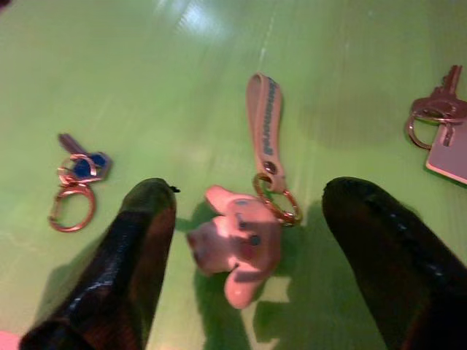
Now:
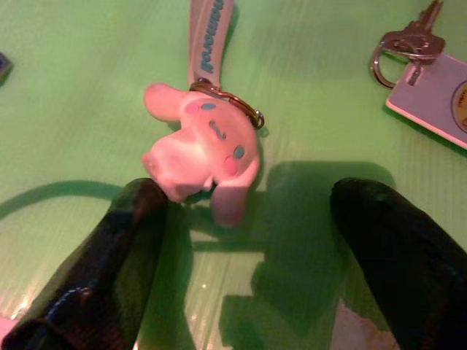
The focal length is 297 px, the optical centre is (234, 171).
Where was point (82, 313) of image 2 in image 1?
on the gripper
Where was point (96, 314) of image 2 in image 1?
on the gripper
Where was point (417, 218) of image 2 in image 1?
on the gripper
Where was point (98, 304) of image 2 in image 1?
on the gripper
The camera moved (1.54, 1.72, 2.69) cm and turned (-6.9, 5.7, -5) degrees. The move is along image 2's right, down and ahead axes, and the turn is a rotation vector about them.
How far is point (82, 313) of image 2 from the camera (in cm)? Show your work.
Same point in image 1: it moves with the camera, so can't triangulate
Depth ≈ 5.4 cm
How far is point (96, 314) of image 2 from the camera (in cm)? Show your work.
Same point in image 1: it moves with the camera, so can't triangulate
Depth ≈ 5.7 cm
